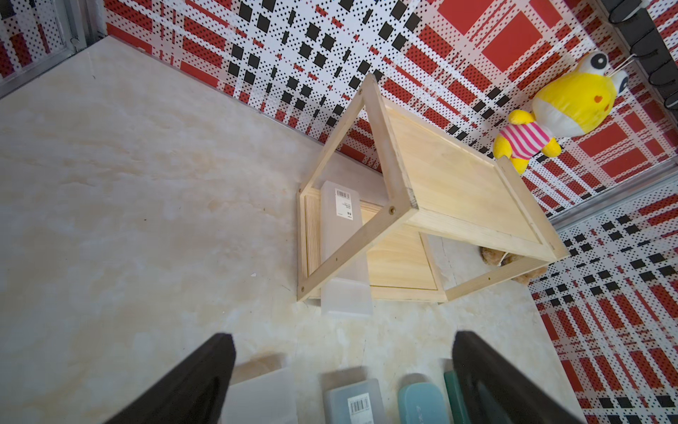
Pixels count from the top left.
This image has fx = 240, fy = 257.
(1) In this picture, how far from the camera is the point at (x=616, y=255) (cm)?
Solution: 64.9 centimeters
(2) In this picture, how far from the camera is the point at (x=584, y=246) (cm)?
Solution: 71.4 centimeters
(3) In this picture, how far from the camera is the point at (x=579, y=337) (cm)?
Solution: 66.5 centimeters
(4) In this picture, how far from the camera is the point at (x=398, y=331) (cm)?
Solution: 40.2 centimeters
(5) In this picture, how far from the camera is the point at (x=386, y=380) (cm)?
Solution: 34.8 centimeters
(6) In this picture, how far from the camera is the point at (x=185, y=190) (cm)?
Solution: 33.3 centimeters
